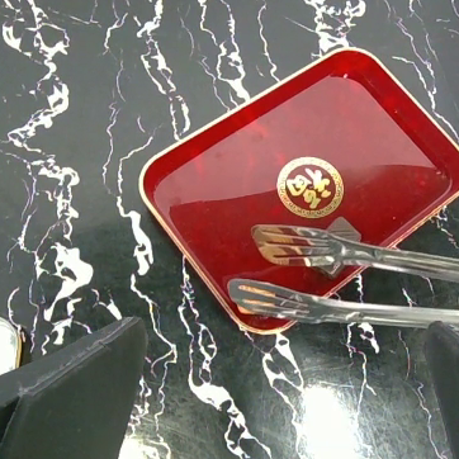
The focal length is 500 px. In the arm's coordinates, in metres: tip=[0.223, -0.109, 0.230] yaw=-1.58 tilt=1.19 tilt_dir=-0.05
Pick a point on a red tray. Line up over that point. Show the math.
Red tray: pixel (339, 126)
Going straight down, the gripper lands at: (251, 391)
Error right in the picture ≈ 0.067 m
Error up in the picture ≈ 0.226 m
Picture right, in the arm's axes = (cos(yaw), sin(yaw)) = (cos(-1.58), sin(-1.58)) = (-0.009, -1.000)
Picture up, in the arm's axes = (-sin(yaw), cos(yaw)) = (1.000, -0.009)
Move = error right × picture right + error up × picture up = 0.067 × (-0.009, -1.000) + 0.226 × (1.000, -0.009) = (0.225, -0.069) m
Target = tip + move = (0.223, -0.109) + (0.225, -0.069) = (0.448, -0.178) m
Distance to move = √(0.225² + (-0.069)²) = 0.235 m
Lined up before moving (within 0.02 m)? 0.235 ≥ 0.02, so no
